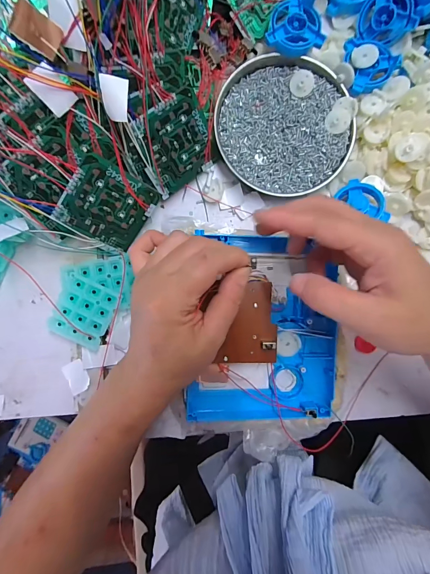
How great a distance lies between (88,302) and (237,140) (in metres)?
0.215

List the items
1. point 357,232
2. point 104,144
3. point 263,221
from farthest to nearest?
point 104,144, point 263,221, point 357,232

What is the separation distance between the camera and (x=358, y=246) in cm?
18.7

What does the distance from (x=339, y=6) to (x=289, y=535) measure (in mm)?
466

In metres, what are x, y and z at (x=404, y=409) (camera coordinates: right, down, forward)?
(0.199, 0.128, 0.335)

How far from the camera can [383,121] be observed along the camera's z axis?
302 millimetres

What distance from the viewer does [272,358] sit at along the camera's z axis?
0.283 meters

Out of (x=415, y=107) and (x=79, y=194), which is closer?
(x=79, y=194)

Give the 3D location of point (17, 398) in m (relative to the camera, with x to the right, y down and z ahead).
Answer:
(-0.188, 0.106, 0.306)

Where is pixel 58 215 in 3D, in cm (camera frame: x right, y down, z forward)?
(-13.4, -6.2, 26.8)

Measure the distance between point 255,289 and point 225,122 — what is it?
6.76 inches

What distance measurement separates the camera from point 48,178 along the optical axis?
252 mm

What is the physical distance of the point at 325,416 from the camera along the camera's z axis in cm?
28.9

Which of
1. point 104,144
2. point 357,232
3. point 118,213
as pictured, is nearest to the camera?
point 357,232

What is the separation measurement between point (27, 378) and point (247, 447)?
0.217m

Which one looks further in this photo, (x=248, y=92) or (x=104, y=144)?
(x=248, y=92)

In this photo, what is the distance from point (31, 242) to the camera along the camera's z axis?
0.990ft

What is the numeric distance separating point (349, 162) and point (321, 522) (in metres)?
0.309

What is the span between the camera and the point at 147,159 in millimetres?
275

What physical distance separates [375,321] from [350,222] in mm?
62

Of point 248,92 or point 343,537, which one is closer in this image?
point 343,537

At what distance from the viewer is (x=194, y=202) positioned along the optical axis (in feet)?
1.052

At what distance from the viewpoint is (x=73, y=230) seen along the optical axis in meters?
0.280
